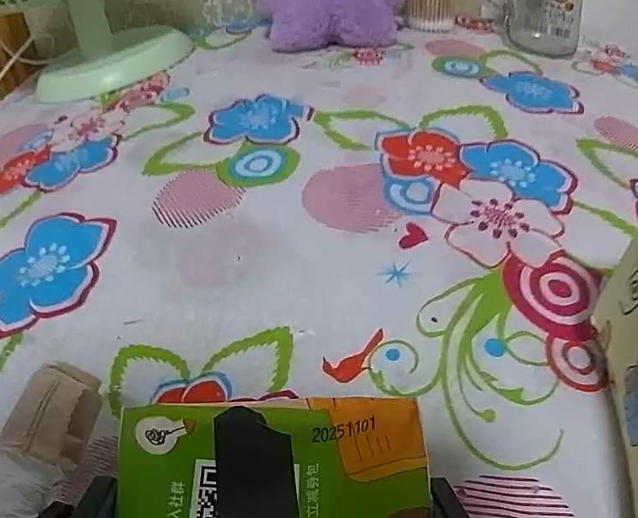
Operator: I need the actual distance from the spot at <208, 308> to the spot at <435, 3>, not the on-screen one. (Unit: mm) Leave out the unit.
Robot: 437
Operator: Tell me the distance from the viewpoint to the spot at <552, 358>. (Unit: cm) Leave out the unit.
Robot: 19.0
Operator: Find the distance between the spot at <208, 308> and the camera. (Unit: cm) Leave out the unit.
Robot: 22.2
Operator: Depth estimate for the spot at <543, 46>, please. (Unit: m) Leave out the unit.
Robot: 0.449
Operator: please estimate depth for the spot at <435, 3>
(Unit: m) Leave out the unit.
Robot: 0.495
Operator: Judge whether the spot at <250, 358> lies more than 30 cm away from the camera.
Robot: No.
